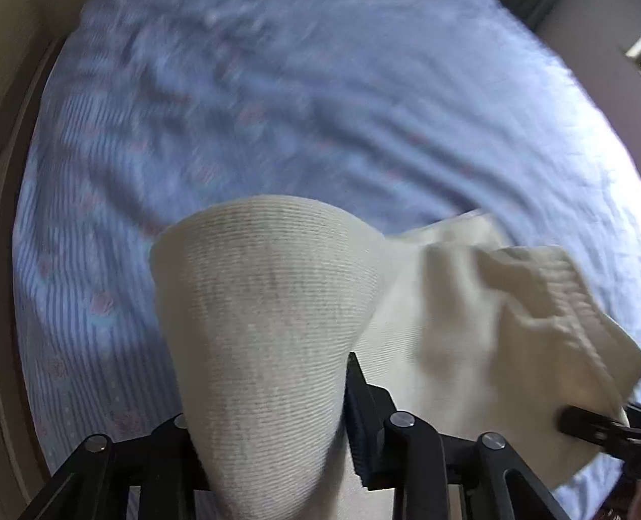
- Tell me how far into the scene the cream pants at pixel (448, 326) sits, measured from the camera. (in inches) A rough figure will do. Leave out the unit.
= 6
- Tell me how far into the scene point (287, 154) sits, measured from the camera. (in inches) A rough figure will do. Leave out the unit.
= 10
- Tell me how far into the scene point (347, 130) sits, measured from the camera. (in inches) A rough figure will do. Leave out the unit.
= 11
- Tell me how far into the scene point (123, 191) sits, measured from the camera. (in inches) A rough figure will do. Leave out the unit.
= 9
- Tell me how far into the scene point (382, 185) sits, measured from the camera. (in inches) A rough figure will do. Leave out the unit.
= 11
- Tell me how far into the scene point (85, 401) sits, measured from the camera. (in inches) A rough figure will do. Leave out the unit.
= 6
